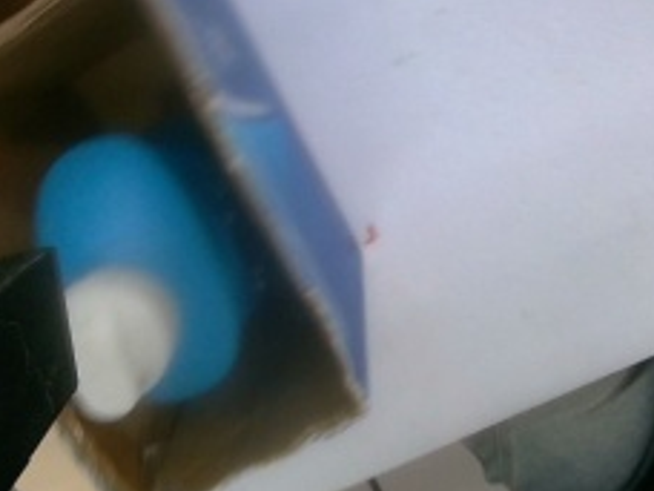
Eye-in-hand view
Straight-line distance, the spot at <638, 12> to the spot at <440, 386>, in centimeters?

22.9 cm

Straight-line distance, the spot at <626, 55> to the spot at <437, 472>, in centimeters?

105.3 cm

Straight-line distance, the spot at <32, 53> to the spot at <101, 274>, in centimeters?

8.9 cm

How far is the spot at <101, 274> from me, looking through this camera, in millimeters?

169 mm

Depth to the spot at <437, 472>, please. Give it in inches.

48.1 in

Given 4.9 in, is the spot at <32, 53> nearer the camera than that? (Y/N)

N

